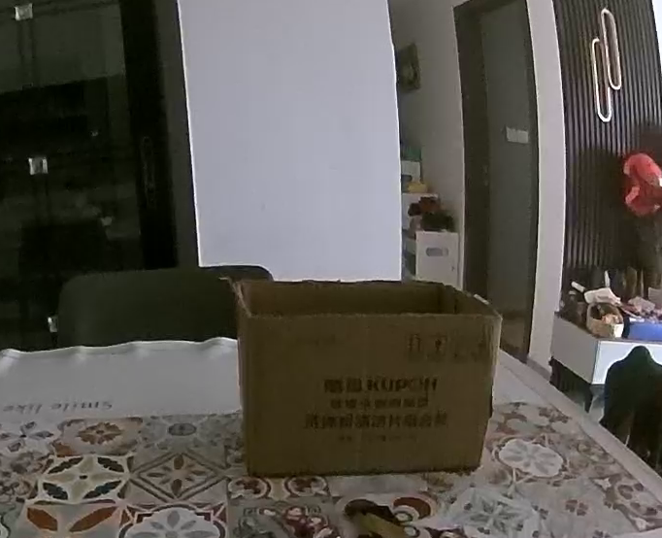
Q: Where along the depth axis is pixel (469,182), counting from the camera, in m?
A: Somewhere near 3.801 metres.
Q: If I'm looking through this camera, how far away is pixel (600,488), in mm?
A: I'd say 517 millimetres.
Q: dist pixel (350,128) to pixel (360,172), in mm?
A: roughly 127 millimetres
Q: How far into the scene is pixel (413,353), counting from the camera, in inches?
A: Roughly 19.8 inches from the viewpoint.
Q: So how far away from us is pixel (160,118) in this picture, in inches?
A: Pixel (160,118) sits about 63.4 inches away.
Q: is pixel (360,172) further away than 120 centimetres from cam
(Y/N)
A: Y
